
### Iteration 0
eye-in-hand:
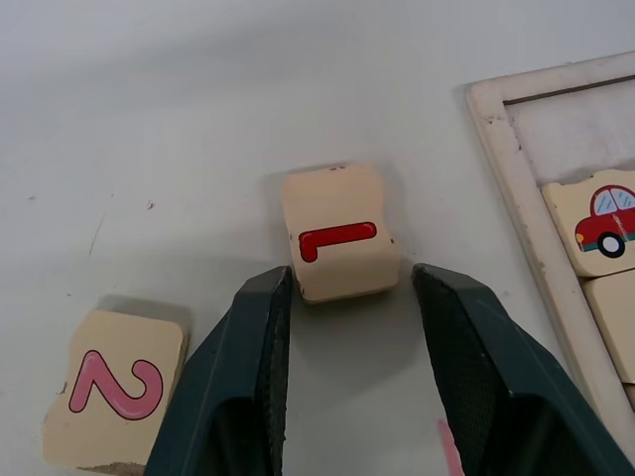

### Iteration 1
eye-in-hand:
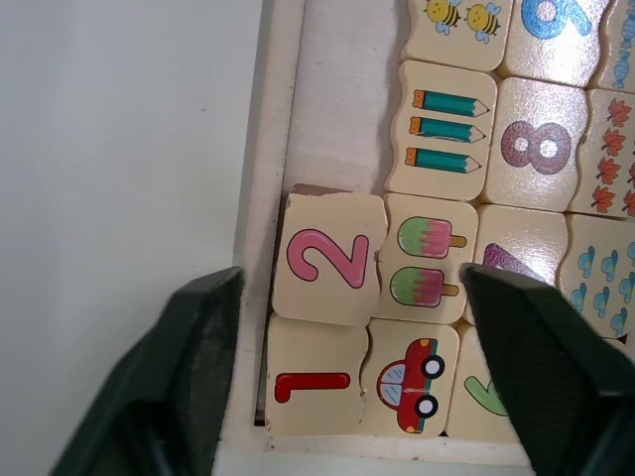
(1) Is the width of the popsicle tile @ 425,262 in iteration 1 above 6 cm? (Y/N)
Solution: N
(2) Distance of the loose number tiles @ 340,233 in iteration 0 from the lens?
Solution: roughly 10.3 cm
